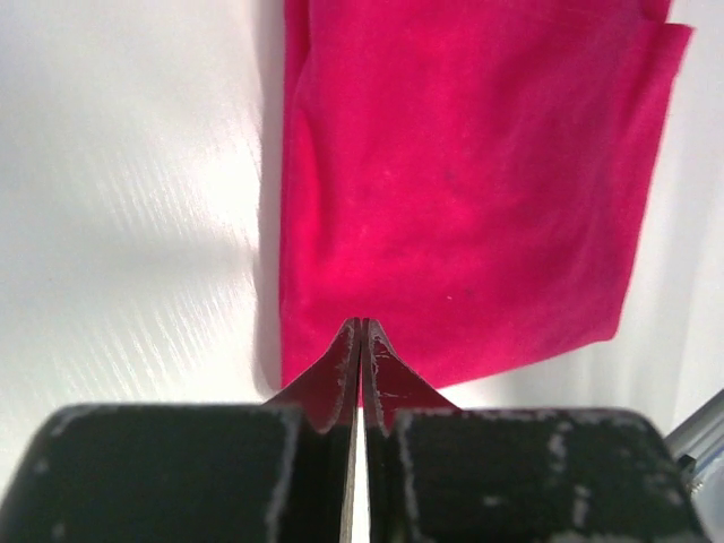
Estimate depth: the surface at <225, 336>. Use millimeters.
178 mm
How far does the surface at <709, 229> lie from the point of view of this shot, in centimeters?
36.1 cm
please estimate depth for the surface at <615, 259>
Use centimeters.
28.2 cm
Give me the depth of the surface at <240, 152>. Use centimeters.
16.2 cm
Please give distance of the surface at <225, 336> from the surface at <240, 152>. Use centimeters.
7.3 cm
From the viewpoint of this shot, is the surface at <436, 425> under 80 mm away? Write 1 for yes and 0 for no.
1
